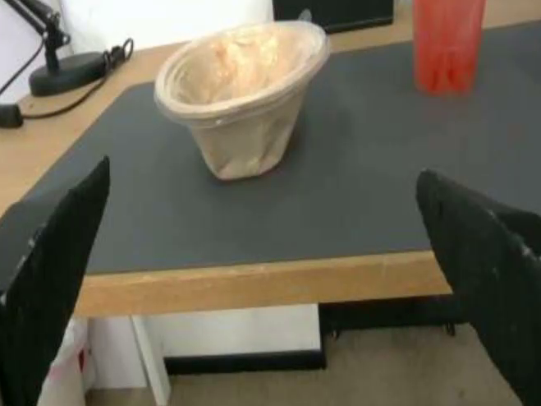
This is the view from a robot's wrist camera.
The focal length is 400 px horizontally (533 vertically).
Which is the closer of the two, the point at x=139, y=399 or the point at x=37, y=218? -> point at x=37, y=218
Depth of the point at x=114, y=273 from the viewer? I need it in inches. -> 10.6
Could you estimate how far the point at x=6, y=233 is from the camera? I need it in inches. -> 3.3
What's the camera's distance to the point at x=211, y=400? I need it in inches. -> 44.4
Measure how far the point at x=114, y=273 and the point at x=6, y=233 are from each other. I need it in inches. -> 7.6
